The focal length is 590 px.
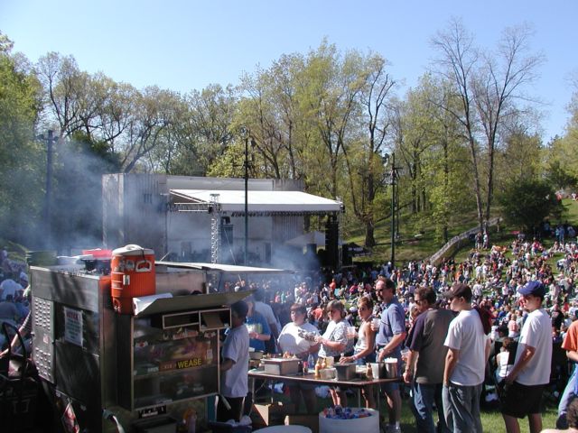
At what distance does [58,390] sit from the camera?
4.50 m

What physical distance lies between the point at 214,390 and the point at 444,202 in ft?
116

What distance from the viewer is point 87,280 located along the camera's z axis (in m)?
4.04

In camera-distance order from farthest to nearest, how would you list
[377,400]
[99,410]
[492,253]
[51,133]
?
[492,253], [51,133], [377,400], [99,410]

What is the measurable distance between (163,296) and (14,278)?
1253 cm

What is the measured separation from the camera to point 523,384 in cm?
483

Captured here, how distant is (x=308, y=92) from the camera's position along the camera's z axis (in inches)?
1478

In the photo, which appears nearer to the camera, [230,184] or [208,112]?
[230,184]

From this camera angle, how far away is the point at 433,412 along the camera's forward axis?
21.4ft

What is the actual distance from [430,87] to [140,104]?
22.5 metres

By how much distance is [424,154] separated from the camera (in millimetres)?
43156

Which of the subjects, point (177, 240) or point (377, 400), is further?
point (177, 240)

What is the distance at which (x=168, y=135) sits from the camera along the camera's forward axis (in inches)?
1913

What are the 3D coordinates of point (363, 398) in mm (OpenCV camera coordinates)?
(810, 1977, 6391)

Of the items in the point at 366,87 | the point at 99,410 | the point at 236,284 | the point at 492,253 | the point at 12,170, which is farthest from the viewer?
the point at 366,87

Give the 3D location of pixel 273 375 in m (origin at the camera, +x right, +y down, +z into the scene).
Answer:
(-0.15, 1.52, 5.62)

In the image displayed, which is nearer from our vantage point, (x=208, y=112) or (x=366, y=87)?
(x=366, y=87)

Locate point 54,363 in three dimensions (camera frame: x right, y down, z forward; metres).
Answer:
(-1.80, 1.13, 4.53)

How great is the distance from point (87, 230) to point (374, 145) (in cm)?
2081

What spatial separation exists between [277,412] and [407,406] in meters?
1.96

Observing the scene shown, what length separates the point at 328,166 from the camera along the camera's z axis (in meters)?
38.7

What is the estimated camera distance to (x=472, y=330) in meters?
4.68

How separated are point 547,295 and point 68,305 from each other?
1831cm
